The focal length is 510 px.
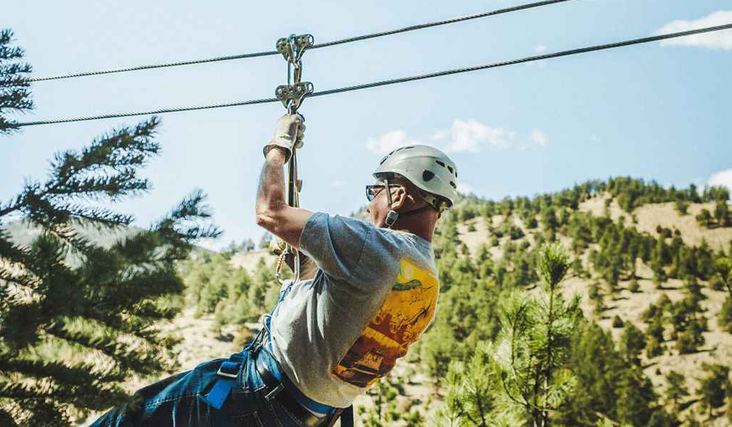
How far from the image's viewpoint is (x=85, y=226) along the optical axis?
1687 mm

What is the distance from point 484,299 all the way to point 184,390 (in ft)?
208

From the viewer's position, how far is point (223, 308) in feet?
256

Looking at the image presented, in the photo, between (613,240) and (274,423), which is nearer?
(274,423)

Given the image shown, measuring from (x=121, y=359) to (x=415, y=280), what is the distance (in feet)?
5.41

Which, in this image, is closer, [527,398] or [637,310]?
[527,398]

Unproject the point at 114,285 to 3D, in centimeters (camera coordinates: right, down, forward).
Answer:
(-73, 21, 146)

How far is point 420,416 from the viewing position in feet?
42.3

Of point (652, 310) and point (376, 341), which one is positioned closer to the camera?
point (376, 341)

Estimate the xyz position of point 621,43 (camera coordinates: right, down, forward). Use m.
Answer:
(1.96, -1.30, 3.94)

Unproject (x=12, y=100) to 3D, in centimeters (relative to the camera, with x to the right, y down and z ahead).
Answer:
(-157, -50, 225)

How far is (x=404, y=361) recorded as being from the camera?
6189cm

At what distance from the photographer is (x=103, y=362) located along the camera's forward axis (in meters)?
1.50

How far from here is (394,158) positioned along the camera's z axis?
3458 mm

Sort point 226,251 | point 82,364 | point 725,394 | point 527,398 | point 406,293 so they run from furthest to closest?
point 725,394
point 527,398
point 406,293
point 226,251
point 82,364

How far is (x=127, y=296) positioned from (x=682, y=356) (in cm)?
6253

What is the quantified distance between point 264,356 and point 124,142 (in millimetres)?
1642

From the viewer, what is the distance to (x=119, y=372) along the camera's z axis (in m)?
1.48

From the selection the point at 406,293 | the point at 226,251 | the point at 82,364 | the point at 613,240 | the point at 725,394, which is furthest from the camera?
the point at 613,240

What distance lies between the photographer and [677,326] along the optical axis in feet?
188

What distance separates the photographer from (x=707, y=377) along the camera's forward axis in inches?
1859

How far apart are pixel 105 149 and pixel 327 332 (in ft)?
4.77

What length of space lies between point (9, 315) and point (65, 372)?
0.75 feet
